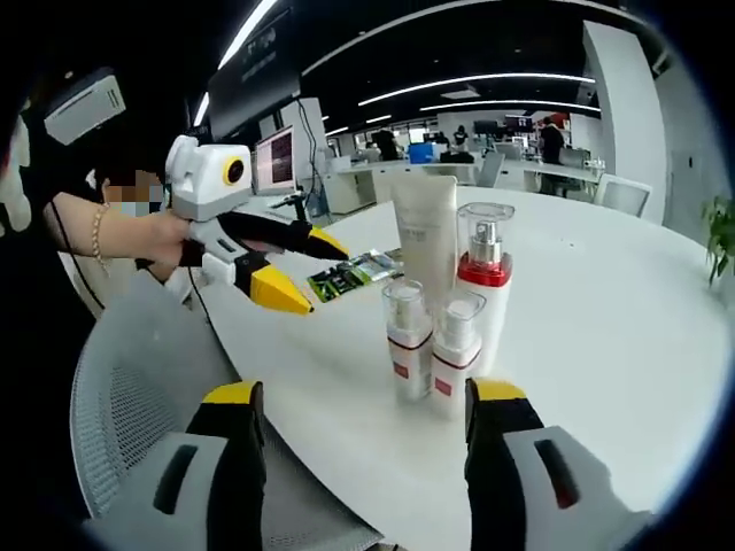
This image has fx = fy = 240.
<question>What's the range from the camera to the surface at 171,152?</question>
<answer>14.0cm</answer>
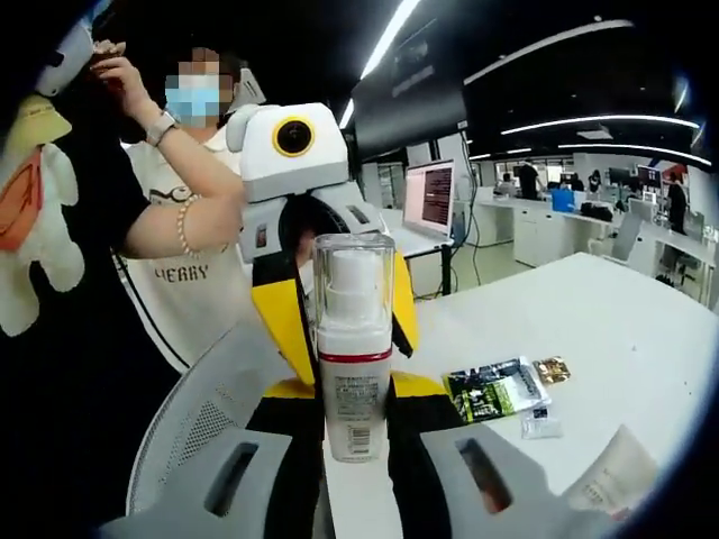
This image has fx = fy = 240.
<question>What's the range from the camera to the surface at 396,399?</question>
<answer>8.2cm</answer>
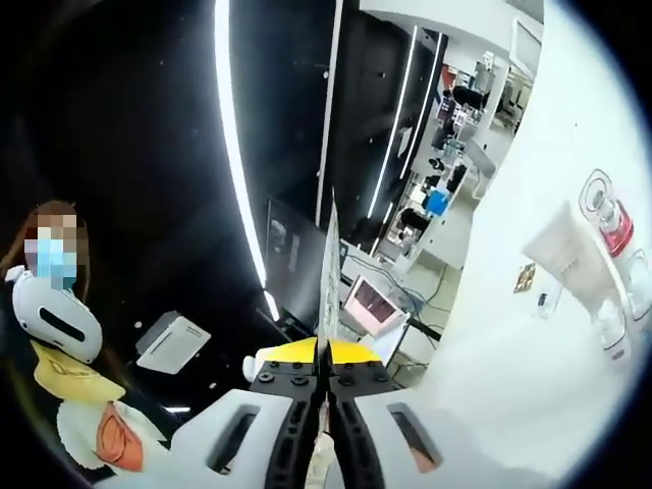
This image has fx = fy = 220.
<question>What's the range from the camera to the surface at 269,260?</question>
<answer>100.7cm</answer>
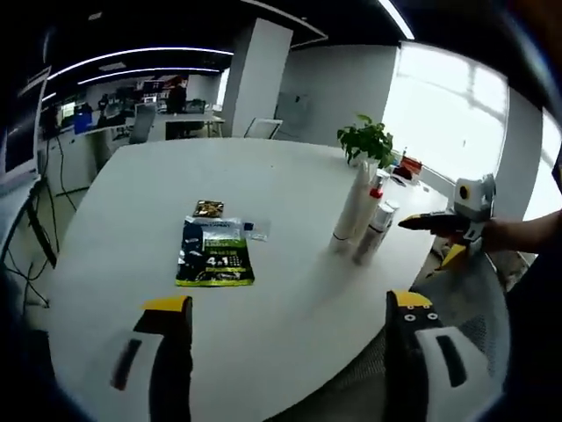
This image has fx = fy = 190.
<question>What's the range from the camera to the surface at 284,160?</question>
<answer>85.1cm</answer>
